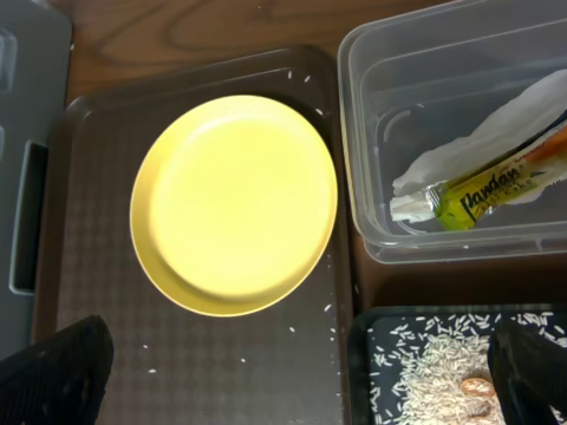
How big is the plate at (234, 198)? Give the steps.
True span ≈ 18.6 cm
Edges: (183, 306), (284, 105)
Span in pixels = √((284 - 183)² + (306 - 105)²) = 225 px
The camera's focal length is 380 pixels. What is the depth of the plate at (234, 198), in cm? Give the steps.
Distance from the camera = focal length · true span / span in pixels = 380 · 18.6 / 225 = 31.4 cm
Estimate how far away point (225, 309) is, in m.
0.306
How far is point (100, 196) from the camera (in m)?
0.376
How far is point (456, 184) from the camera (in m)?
0.253
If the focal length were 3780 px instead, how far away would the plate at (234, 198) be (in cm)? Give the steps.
Distance from the camera = focal length · true span / span in pixels = 3780 · 18.6 / 225 = 312.5 cm
